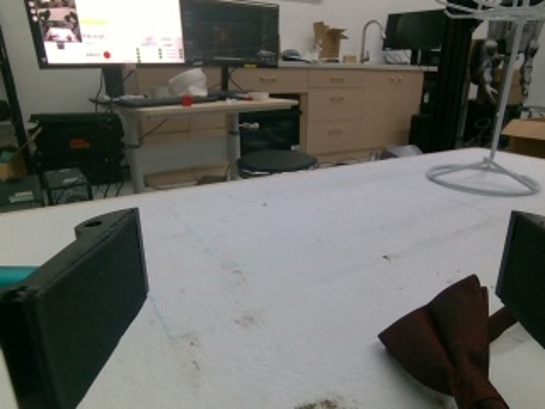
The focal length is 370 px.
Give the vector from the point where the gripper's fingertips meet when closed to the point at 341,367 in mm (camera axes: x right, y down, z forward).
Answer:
(21, 73, 69)

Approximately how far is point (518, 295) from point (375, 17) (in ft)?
12.273

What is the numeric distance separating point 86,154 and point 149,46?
111.9 cm

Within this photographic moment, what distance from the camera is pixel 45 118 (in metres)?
2.330

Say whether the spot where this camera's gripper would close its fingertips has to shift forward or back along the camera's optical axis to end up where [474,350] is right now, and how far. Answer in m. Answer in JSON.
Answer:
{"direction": "forward", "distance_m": 0.031}

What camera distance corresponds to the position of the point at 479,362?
0.141 m

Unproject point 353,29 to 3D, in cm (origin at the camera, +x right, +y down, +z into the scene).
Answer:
(72.0, -155.2, 325.3)

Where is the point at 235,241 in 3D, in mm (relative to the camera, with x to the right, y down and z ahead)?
(-31, 31, 317)

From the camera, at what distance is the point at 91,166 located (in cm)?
248.8

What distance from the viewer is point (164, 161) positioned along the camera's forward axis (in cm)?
191.8

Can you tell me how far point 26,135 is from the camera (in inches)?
96.46

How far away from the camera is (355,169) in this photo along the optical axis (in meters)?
0.536

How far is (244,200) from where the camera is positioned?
41.7 centimetres

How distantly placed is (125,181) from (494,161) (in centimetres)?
244.0

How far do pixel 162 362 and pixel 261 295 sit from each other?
0.075 m

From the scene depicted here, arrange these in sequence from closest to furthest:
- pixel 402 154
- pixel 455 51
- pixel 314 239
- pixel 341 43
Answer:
1. pixel 314 239
2. pixel 455 51
3. pixel 402 154
4. pixel 341 43

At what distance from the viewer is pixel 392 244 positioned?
1.016 feet

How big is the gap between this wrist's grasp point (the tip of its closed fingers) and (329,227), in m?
0.235

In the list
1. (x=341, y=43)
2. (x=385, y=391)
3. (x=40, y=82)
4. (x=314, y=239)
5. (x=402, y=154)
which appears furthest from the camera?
(x=341, y=43)

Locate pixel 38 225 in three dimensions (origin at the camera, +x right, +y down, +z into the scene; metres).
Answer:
(-0.219, 0.020, 0.351)

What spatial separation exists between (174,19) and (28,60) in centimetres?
146.5

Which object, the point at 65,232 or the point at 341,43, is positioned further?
the point at 341,43

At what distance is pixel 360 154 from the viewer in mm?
3297

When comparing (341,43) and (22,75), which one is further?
(341,43)

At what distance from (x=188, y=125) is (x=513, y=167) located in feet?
6.422

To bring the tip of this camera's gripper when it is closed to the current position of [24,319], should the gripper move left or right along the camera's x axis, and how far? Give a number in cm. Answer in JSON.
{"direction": "left", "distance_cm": 5.0}
